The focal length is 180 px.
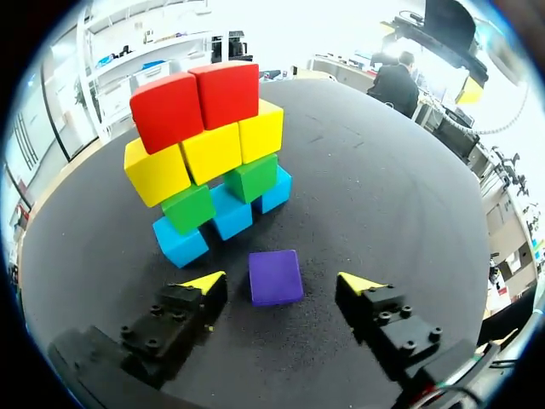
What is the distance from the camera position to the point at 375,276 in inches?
5.18

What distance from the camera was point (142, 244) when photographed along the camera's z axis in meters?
0.127

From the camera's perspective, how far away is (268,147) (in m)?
0.109

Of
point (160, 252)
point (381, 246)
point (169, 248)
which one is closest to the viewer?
point (169, 248)

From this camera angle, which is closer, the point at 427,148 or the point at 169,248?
the point at 169,248

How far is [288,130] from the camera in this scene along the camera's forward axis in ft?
0.826

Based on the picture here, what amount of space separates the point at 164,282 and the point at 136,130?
0.316m

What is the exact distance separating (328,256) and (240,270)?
0.234ft

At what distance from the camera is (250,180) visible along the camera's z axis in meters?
0.113

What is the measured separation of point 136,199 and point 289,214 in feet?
0.562

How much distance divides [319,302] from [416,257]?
0.389ft

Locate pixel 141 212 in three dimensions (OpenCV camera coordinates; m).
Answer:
(-0.145, 0.005, 0.146)

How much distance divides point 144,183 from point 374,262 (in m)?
0.177

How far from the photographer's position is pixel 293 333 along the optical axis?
0.103 m

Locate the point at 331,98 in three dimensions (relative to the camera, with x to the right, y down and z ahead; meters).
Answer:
(0.131, -0.282, 0.386)

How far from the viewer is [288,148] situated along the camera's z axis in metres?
0.223

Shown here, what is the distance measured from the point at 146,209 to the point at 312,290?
0.580 feet

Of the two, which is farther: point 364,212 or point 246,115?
point 364,212

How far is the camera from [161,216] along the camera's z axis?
147 millimetres

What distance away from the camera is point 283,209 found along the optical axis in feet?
0.542

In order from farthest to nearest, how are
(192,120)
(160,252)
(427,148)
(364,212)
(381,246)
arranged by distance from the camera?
(427,148) → (364,212) → (381,246) → (160,252) → (192,120)

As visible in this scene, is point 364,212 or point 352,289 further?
point 364,212

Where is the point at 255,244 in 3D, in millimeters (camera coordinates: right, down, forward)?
(-20, 30, 142)
